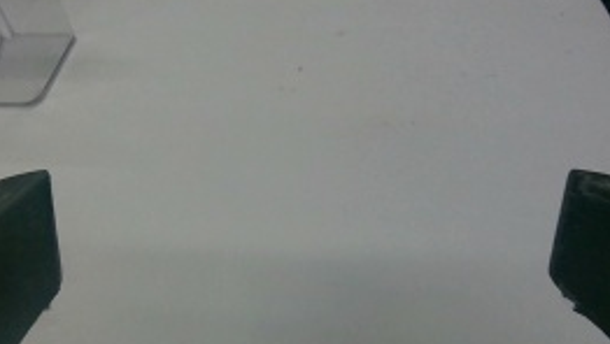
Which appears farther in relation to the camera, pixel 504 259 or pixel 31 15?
pixel 31 15

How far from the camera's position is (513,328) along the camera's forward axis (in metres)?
0.170

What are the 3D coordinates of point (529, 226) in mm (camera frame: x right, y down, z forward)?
(81, 20, 194)

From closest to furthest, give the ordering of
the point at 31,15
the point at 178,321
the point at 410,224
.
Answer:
1. the point at 178,321
2. the point at 410,224
3. the point at 31,15

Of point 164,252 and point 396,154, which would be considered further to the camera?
point 396,154

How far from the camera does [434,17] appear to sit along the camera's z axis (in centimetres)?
27.4

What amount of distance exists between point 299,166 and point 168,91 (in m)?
0.080

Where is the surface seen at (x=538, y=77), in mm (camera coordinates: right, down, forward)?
(107, -44, 243)

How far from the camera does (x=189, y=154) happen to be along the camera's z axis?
0.711 feet

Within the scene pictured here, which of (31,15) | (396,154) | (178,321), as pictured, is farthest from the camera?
(31,15)

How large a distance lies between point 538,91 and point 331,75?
9.3cm

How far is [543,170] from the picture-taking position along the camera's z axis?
0.688 ft

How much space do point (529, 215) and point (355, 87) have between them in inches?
3.68

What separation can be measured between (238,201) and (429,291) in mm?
78

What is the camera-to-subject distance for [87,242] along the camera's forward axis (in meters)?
0.189

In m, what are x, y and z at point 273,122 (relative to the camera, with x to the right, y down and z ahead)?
(-0.015, -0.023, 0.228)

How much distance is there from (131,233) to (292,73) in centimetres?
11.1

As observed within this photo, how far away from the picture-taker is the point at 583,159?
0.213 m

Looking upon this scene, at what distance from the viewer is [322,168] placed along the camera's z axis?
0.694 ft

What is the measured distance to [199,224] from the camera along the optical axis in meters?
0.194

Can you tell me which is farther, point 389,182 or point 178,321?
point 389,182

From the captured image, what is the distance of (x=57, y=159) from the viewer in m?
0.216

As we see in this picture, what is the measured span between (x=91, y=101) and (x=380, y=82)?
140 mm
